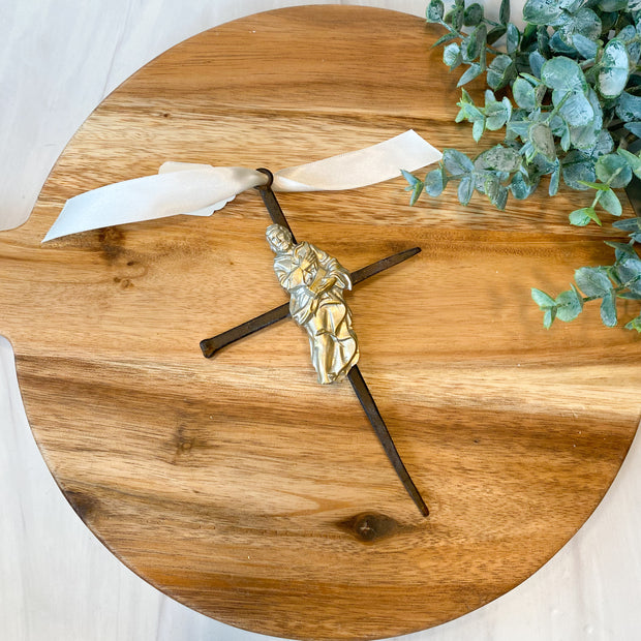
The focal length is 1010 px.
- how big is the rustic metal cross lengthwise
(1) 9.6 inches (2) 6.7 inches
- (2) 6.7 inches
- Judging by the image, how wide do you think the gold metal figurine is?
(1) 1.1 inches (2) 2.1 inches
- (1) 1.1 inches
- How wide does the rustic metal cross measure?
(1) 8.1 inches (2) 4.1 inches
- (2) 4.1 inches
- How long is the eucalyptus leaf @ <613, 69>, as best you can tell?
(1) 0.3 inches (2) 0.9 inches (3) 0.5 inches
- (2) 0.9 inches
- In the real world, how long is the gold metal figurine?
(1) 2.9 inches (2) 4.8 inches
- (1) 2.9 inches
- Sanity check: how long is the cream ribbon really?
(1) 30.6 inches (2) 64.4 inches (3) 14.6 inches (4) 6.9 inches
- (4) 6.9 inches
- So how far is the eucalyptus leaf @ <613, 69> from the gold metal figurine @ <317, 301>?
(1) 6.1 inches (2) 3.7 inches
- (1) 6.1 inches
